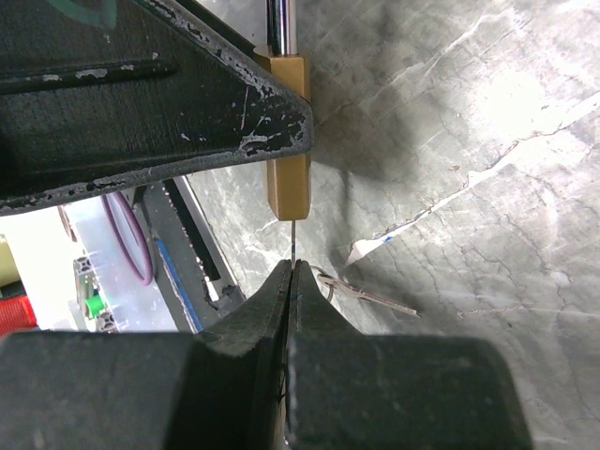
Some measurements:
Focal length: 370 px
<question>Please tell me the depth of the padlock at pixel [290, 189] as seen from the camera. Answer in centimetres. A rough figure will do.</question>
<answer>11 centimetres</answer>
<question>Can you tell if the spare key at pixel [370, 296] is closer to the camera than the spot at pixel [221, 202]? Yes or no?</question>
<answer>yes</answer>
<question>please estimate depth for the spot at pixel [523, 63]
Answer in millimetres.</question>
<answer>88 millimetres</answer>
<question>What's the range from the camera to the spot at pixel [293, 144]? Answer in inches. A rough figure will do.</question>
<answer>4 inches</answer>
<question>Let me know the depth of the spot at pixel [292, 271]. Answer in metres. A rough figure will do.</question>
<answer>0.13 metres</answer>
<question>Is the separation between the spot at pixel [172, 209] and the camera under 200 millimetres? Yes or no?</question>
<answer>no</answer>
